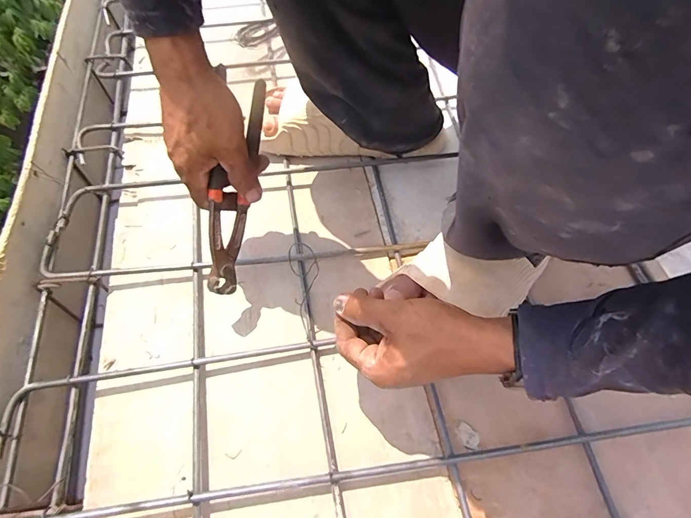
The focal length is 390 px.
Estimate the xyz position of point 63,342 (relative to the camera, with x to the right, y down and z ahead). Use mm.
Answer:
(-352, 104, 493)

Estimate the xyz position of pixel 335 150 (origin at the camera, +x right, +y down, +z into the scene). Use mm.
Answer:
(-15, -159, 575)

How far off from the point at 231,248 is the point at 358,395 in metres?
0.206

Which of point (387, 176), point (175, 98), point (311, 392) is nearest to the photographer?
point (175, 98)

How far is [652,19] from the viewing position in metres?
0.079

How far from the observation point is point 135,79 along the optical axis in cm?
64.7

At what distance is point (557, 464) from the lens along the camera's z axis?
38.1 centimetres

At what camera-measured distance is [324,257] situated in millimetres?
495

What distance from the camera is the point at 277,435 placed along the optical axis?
0.399 metres

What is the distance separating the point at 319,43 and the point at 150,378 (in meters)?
0.413

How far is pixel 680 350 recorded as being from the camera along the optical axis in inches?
9.38

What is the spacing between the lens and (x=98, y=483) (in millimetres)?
378

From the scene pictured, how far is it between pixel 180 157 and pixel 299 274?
194 millimetres

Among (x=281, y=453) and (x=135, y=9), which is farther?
(x=281, y=453)

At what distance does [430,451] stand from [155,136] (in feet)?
1.867

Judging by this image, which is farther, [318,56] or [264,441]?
[318,56]

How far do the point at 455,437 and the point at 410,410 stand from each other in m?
0.051

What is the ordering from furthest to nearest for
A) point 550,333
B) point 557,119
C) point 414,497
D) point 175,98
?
point 414,497, point 175,98, point 550,333, point 557,119

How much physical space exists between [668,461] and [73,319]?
0.687m

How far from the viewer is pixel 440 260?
0.426 m

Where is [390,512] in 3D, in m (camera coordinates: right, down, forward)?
(0.042, 0.234, 0.362)

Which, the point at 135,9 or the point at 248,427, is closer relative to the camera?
the point at 135,9

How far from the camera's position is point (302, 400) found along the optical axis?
1.364 ft
